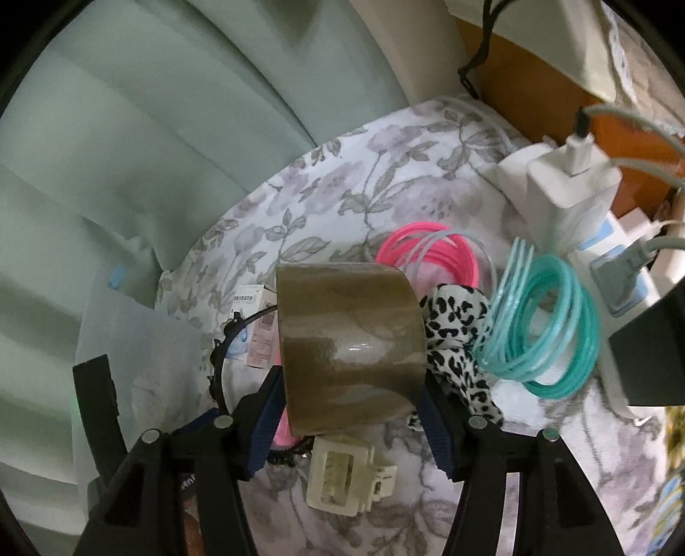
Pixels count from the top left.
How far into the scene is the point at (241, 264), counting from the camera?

Roughly 302 mm.

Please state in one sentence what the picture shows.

A black gripper is positioned around a roll of brown tape above a floral cloth on which several small items and coiled cords are lying.

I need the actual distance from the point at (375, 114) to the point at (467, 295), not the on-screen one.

Roughly 274 mm.

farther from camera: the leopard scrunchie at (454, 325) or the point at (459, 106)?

The point at (459, 106).

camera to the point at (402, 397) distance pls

Roughly 92 mm.

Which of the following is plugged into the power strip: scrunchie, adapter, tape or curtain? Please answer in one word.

Adapter

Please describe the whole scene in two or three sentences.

A black two-fingered gripper extends from the bottom of the view, with a roll of glossy brown tape between its fingers. Beneath and around it, a floral-patterned cloth holds a black-and-white spotted scrunchie, pink and teal coils, a small box and a cream-coloured plastic piece. A pale green curtain-like fabric hangs at the left, and a white power strip with plugged-in adapters and cables lies at the right.

